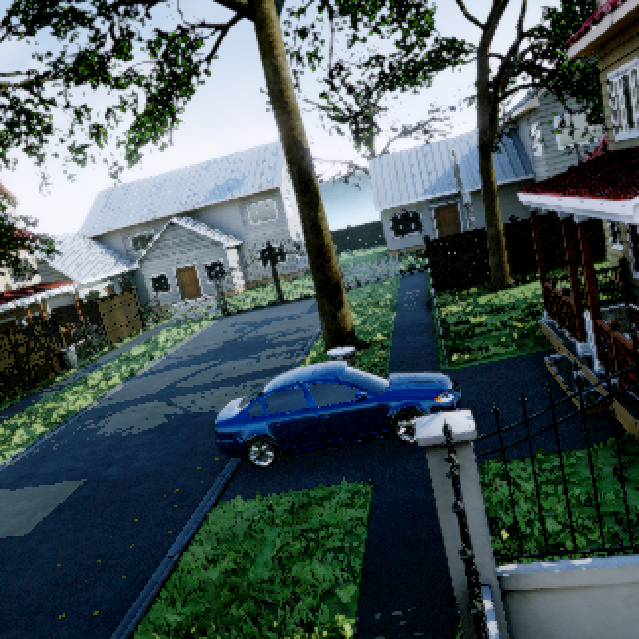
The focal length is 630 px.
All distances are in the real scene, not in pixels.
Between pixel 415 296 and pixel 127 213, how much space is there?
87.3 ft

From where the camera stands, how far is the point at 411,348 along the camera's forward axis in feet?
58.7

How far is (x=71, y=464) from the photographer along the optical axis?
14.3 metres

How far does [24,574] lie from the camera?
9339mm

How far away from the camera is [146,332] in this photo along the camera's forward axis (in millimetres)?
34157

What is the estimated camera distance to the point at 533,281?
2315 cm

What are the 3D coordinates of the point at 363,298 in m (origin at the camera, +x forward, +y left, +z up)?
(29.07, -1.88, 0.88)

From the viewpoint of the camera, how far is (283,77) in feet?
55.9

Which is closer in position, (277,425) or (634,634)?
(634,634)

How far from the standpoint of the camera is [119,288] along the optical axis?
139ft

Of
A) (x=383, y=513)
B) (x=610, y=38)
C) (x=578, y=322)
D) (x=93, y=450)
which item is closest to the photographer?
(x=383, y=513)

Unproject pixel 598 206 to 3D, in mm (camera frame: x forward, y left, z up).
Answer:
(8916, -3659, 1486)

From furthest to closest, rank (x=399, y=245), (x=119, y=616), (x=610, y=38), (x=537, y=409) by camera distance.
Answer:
1. (x=399, y=245)
2. (x=610, y=38)
3. (x=537, y=409)
4. (x=119, y=616)

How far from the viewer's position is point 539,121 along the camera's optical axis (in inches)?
1136

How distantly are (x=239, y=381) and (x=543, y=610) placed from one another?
14291 millimetres

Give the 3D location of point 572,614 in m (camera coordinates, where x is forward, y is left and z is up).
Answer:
(5.18, -1.99, -2.36)

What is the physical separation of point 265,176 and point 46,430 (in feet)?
94.1

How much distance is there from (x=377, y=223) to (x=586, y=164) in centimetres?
4146

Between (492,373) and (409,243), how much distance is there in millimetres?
28925

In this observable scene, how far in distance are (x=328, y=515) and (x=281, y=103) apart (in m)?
11.9

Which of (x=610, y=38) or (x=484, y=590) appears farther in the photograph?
(x=610, y=38)

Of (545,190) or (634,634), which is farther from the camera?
(545,190)

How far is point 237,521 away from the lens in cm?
947
